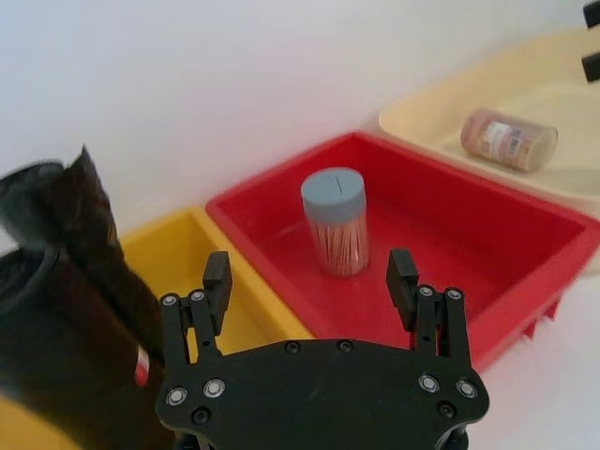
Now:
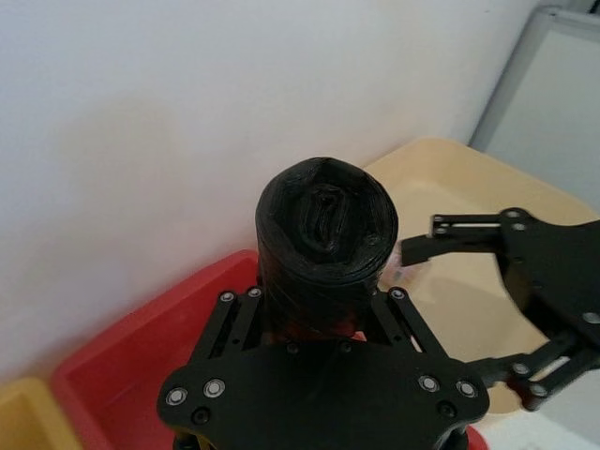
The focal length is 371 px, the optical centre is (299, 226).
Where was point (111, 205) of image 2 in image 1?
[230, 75]
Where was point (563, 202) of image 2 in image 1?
out of view
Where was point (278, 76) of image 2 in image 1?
out of view
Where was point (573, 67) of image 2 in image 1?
out of view
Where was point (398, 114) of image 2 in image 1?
[493, 14]
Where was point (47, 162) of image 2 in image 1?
[187, 34]
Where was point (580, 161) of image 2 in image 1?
out of view
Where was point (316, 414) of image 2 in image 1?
on the gripper
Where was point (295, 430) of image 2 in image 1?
on the gripper
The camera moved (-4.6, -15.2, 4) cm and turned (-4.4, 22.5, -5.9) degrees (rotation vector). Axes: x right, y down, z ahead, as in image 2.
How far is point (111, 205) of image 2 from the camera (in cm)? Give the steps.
Match in image 1: (230, 75)
Lens distortion: small
With the camera's turn undone = (230, 75) rotated by (4.4, -22.5, 5.9) degrees = (74, -5)
Parallax in y = -5 - 205 = -210 px
Pixels from centre = -5 - 226 = -231 px
Depth = (focal length * move down - pixels from centre * move ahead) / parallax = (371 * (-15.2) - (-231) * 4) / (-210) = (-5639.2 - (-924)) / (-210) = -4715.2 / (-210) = 22.5 cm
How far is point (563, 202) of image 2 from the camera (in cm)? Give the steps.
Match in image 1: out of view, so can't triangulate
Depth ≈ 48.4 cm
